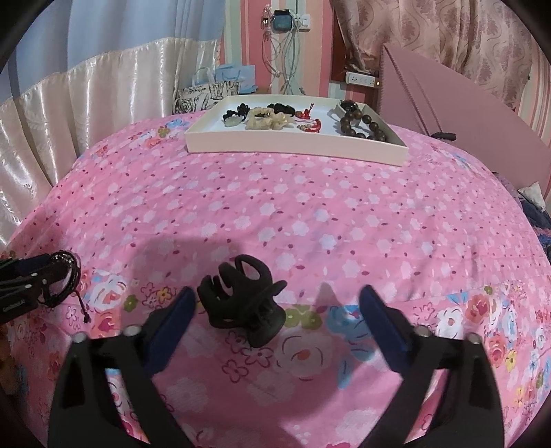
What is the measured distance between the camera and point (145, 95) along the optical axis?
45.1 centimetres

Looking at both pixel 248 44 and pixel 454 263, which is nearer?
pixel 454 263

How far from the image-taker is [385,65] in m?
0.655

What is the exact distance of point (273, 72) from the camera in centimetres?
85.7

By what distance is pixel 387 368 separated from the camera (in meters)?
0.099

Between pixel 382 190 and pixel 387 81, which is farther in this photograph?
pixel 387 81

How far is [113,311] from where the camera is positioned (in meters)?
0.122

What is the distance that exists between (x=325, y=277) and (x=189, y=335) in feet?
0.344

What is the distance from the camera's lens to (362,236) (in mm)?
180

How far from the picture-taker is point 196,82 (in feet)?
2.904

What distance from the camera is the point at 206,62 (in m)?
0.816

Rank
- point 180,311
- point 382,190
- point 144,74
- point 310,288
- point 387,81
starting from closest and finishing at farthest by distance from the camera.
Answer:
point 180,311, point 310,288, point 382,190, point 144,74, point 387,81

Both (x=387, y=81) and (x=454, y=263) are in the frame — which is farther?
(x=387, y=81)

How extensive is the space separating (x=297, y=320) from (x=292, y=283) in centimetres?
2.8

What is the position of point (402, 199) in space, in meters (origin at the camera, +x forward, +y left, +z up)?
(0.218, -0.148, 0.031)

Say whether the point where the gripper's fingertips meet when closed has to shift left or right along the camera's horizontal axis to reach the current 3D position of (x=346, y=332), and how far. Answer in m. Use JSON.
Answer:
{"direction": "right", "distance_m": 0.045}

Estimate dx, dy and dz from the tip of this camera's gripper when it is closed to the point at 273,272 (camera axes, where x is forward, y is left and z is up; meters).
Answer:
(0.025, 0.003, 0.002)

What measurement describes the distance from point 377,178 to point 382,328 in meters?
0.218

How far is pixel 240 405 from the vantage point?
0.088 meters

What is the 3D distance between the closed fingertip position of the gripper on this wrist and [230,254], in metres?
0.054

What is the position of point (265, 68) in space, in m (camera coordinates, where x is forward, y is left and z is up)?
(0.847, 0.053, 0.782)

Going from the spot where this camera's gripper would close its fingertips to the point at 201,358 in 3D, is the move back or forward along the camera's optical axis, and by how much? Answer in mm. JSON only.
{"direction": "back", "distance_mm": 22}

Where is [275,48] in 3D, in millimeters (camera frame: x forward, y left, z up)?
(761, 4, 860)

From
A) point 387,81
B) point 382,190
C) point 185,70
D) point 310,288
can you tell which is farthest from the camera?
point 387,81

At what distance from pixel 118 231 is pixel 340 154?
0.292 meters

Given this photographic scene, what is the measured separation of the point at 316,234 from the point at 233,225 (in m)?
0.074

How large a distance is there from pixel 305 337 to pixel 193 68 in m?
1.063
